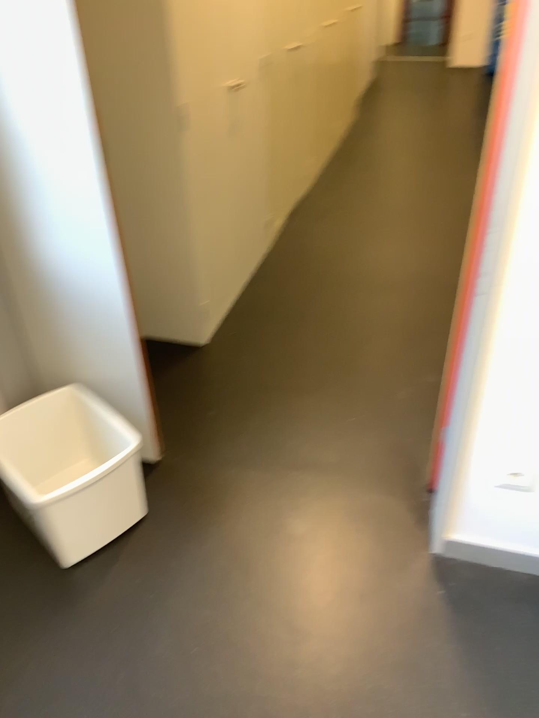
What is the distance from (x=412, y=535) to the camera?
1.77 m

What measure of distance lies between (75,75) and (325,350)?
1514mm

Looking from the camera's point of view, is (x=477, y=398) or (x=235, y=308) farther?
(x=235, y=308)

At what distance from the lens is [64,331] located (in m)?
1.81

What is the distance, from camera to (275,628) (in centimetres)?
155

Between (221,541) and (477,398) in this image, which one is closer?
(477,398)

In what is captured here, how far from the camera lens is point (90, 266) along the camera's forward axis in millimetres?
1643

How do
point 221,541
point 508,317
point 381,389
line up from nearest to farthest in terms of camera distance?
point 508,317
point 221,541
point 381,389

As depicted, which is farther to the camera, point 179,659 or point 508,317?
point 179,659

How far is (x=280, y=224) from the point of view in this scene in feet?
12.2

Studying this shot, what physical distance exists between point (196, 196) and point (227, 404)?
33.0 inches

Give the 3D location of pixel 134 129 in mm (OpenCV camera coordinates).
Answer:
(-481, -800, 2146)

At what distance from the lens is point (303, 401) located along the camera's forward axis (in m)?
2.31

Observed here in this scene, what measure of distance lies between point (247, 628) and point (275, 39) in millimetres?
2859

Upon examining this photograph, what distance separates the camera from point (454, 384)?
1.43 meters

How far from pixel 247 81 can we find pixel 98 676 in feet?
8.14

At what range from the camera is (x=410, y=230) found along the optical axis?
11.9 ft

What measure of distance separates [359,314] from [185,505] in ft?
4.36

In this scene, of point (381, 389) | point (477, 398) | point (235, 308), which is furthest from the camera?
point (235, 308)

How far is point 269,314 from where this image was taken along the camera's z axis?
2.85 meters

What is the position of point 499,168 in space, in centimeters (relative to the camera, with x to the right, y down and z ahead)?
(42, -34, 109)

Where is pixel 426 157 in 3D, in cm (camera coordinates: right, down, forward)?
(127, -155, 477)

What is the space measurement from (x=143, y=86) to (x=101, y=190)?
705 millimetres
